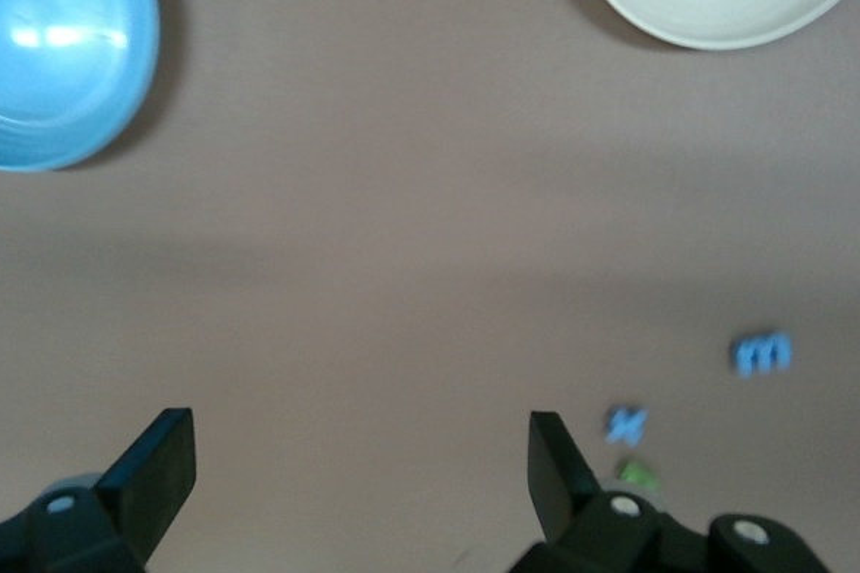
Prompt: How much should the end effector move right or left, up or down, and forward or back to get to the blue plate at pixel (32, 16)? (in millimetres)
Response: 227 to the left, 182 up and 218 forward

